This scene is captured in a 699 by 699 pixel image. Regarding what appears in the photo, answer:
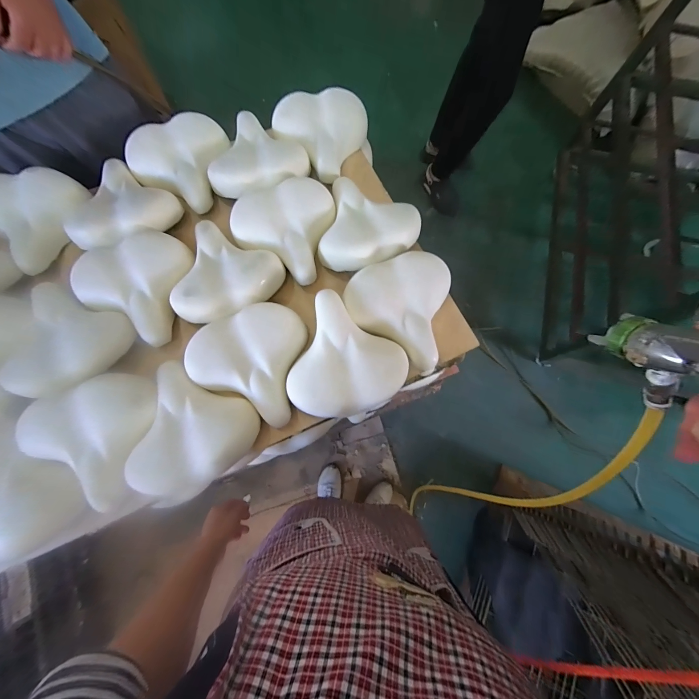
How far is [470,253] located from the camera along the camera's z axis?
151.4 centimetres

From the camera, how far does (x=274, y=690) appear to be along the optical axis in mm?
172

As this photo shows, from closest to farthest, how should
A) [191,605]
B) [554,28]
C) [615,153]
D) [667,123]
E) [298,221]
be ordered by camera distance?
[191,605], [298,221], [667,123], [615,153], [554,28]

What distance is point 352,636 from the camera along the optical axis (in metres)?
0.207

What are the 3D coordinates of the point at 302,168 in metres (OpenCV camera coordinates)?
(-0.118, -0.456, 0.747)

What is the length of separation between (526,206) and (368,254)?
1.142 metres

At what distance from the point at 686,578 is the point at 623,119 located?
1453 mm

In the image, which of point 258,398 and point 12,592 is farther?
point 12,592

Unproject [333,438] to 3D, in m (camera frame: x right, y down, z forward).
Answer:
(-0.067, 0.376, 1.247)

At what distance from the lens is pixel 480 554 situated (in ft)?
3.353

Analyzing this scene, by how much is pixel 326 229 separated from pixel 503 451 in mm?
1043

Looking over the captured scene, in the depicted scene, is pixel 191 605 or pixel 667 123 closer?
pixel 191 605

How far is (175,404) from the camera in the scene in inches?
22.42

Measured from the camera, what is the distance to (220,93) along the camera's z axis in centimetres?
174.8

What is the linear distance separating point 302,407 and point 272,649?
0.406 m

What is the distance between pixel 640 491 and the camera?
3.967 feet

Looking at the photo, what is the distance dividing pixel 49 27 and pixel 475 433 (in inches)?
63.19

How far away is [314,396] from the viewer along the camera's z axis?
0.585 meters

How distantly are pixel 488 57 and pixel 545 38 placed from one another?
40.28 inches

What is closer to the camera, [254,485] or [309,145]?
[309,145]

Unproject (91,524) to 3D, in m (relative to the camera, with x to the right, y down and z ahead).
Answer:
(-0.478, 0.324, 0.549)

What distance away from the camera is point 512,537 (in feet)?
3.001

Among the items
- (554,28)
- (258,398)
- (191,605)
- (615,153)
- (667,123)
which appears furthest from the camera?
(554,28)
